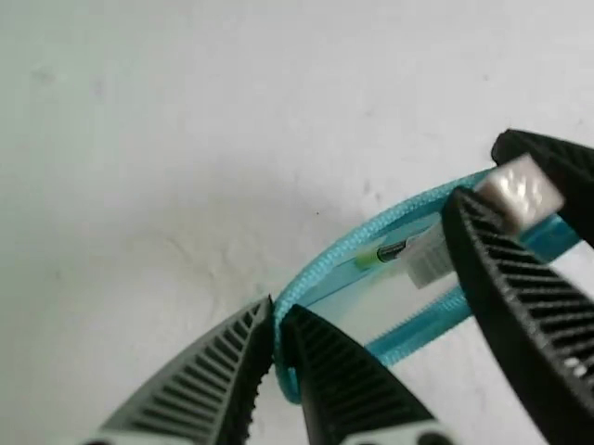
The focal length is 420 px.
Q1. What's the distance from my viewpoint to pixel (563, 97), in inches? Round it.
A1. 13

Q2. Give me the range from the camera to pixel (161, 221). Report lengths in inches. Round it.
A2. 13

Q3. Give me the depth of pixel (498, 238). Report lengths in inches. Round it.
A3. 4

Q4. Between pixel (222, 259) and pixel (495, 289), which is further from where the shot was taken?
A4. pixel (222, 259)

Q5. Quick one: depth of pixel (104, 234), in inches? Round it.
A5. 13

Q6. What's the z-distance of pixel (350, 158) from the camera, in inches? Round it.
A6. 13

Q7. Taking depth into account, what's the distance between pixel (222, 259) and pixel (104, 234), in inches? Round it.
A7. 4

